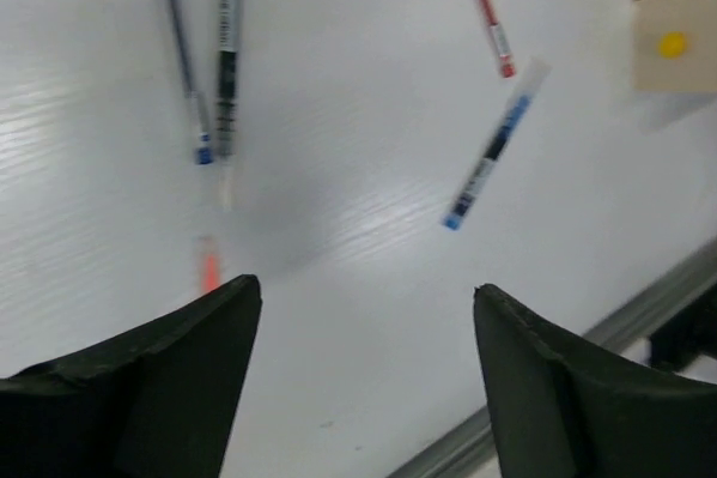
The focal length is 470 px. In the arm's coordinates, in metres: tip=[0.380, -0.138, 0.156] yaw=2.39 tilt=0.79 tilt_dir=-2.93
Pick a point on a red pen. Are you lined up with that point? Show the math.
Red pen: pixel (504, 55)
Where the gripper would land if lowered vertically: (249, 209)
Error right in the image ≈ 0.181 m
Error up in the image ≈ 0.094 m
Image right, in the arm's axes = (cos(yaw), sin(yaw)) = (cos(2.39), sin(2.39)) = (-0.731, 0.683)
Image up, in the arm's axes = (-sin(yaw), cos(yaw)) = (-0.683, -0.731)
Move = error right · image right + error up · image up = 0.181 · (-0.731, 0.683) + 0.094 · (-0.683, -0.731) = (-0.197, 0.055) m
Target = tip + move = (0.380, -0.138) + (-0.197, 0.055) = (0.183, -0.083) m
Length of the move = √((-0.197)² + 0.055²) = 0.205 m
Lined up (within 0.02 m)? 0.205 ≥ 0.02, so no
